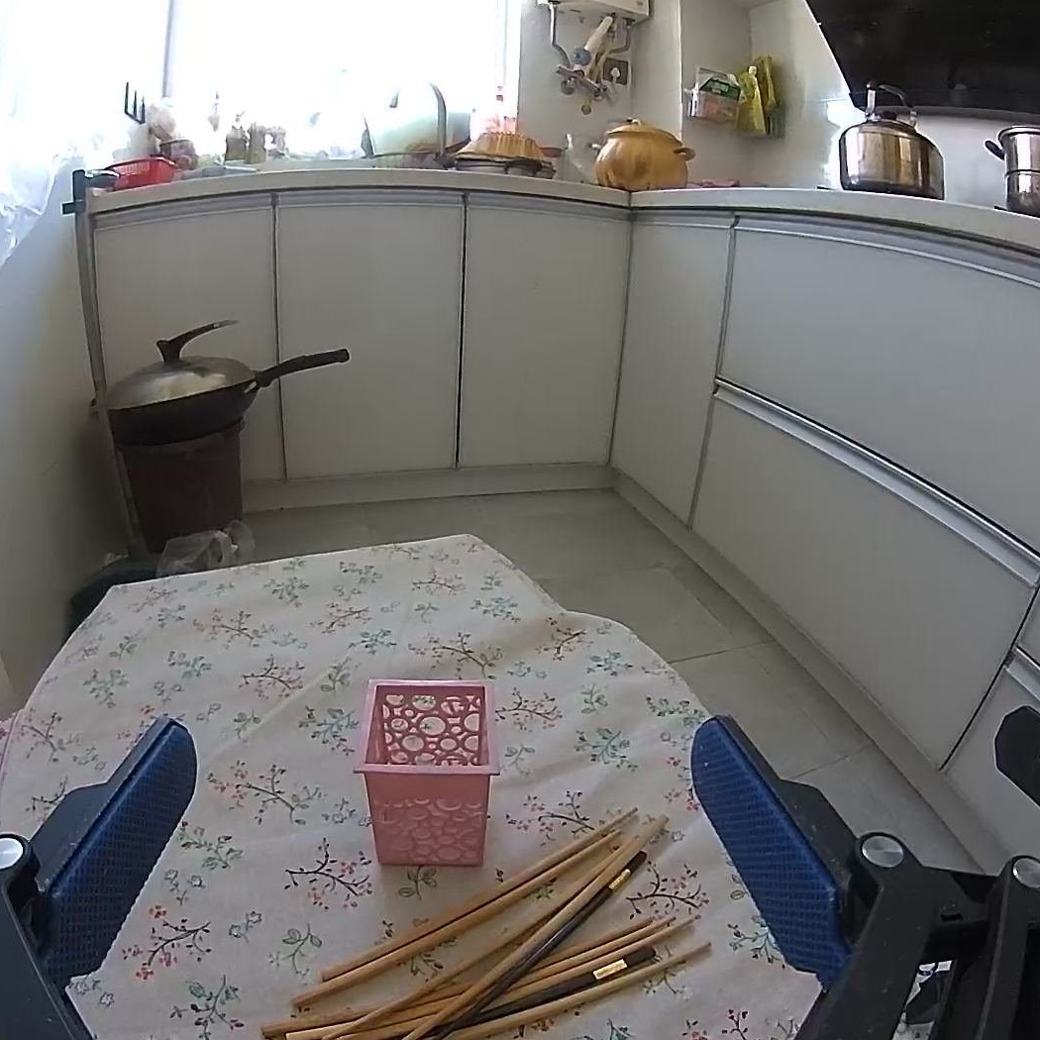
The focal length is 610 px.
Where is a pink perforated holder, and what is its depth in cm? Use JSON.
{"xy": [428, 746], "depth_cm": 38.2}
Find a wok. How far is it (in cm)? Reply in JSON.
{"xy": [186, 397], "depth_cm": 92.4}
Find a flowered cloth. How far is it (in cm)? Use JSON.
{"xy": [268, 888], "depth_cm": 33.2}
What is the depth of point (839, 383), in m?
0.749
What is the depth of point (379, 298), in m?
1.219
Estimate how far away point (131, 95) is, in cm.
105.6
